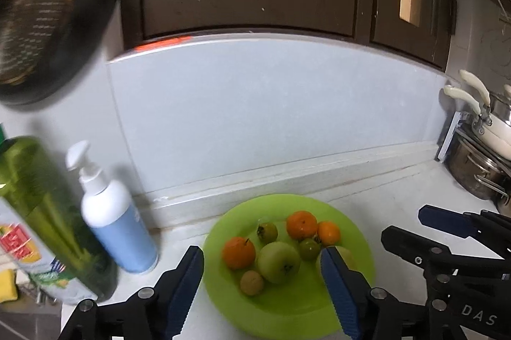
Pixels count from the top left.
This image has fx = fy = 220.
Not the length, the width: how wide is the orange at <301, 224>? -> approx. 4.2cm
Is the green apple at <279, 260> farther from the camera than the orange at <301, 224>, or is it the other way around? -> the orange
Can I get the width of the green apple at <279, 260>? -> approx. 4.8cm
